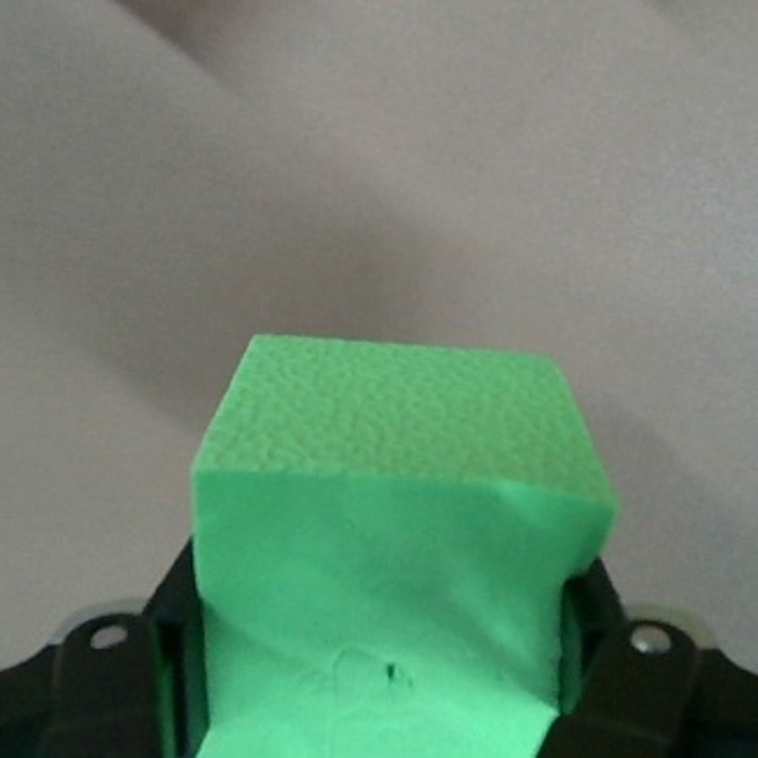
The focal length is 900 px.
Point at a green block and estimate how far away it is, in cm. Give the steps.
Pixel: (405, 501)
Endpoints: (199, 566), (573, 574)
Apparent span = √((573 - 199)² + (574 - 566)²) = 374 px
Real span ≈ 5.3 cm
Depth = focal length × real span / apparent span = 900 × 5.3 / 374 = 12.8 cm
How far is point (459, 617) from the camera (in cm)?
12.9
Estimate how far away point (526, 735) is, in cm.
13.3
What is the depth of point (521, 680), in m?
0.13
